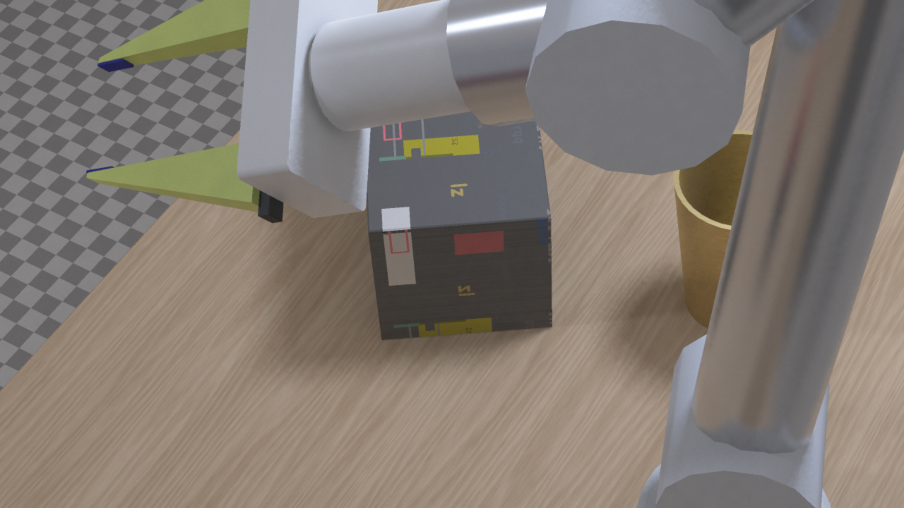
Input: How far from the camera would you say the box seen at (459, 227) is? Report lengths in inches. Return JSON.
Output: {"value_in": 41}
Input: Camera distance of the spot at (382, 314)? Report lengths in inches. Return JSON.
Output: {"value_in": 43}
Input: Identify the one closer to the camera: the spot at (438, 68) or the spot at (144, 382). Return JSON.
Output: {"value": "spot at (438, 68)"}
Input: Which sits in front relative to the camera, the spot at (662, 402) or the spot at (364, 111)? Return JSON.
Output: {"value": "spot at (364, 111)"}
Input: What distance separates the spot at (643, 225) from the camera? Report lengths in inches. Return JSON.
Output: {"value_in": 46}
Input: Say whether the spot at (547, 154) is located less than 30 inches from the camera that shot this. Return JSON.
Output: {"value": false}
